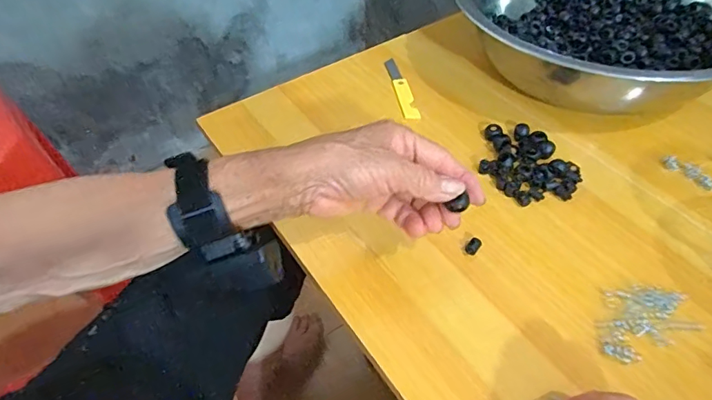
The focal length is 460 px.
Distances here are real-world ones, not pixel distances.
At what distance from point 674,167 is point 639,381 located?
22.6 centimetres

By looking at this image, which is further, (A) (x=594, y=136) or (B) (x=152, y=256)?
(A) (x=594, y=136)

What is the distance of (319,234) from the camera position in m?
0.404

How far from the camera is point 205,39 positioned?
1047 millimetres

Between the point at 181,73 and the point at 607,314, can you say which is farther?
the point at 181,73

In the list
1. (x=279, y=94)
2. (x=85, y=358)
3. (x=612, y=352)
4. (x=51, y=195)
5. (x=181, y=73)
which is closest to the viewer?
(x=51, y=195)

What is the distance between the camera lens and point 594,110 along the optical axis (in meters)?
0.478

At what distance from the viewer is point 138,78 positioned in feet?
3.483

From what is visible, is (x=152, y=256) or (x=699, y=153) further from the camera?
(x=699, y=153)

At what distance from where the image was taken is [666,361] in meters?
0.323

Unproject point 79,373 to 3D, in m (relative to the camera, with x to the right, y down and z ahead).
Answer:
(-0.247, 0.155, 0.415)

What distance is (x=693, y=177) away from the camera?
0.433 m

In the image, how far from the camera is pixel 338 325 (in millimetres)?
836

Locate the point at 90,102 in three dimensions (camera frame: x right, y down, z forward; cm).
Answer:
(-60.6, -22.3, 105.9)

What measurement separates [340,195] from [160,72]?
923mm

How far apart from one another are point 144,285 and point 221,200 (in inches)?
8.15

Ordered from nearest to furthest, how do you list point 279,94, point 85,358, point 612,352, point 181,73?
point 612,352, point 85,358, point 279,94, point 181,73

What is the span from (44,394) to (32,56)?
30.98 inches

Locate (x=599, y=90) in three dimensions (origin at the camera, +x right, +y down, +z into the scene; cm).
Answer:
(24.2, -11.0, 46.2)

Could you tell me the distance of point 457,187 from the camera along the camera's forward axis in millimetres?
324

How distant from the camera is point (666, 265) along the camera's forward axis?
375 mm

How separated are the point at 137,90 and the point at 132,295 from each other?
0.784m

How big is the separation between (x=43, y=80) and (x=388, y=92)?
0.831 m
